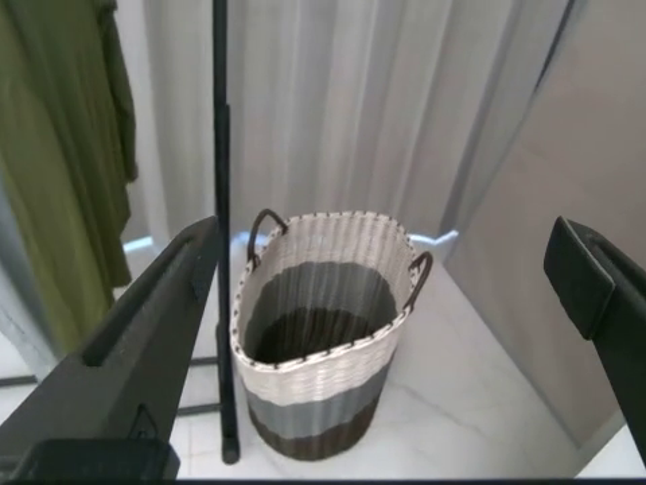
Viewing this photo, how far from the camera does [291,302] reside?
1.175 metres

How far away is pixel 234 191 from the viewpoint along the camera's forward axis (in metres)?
1.510

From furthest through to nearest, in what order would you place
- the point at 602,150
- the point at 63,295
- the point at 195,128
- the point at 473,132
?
the point at 473,132 → the point at 195,128 → the point at 602,150 → the point at 63,295

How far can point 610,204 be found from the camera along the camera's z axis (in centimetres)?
106.0

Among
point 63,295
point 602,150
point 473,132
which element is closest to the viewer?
point 63,295

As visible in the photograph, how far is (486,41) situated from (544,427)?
3.930ft

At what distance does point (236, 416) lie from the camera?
3.566 feet

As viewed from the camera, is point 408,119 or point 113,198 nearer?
point 113,198

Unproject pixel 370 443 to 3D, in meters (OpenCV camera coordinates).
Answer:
(0.121, 0.505, 1.086)

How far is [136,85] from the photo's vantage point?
122.2 cm

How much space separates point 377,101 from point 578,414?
108.8 cm

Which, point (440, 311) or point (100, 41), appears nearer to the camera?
point (100, 41)

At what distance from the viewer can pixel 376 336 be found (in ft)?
2.500

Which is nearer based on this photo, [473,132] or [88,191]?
[88,191]

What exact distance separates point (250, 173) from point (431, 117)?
64.5 centimetres

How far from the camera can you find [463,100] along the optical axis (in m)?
1.485

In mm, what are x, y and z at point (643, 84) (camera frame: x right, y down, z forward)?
(759, -375, 975)

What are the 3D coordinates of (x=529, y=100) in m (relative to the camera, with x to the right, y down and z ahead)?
(0.769, -0.529, 1.573)

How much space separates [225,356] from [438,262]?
932mm

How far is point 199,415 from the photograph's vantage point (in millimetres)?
1092

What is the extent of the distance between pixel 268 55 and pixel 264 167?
0.358 metres

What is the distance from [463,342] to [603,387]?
0.419 metres

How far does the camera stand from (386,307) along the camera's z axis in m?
1.140
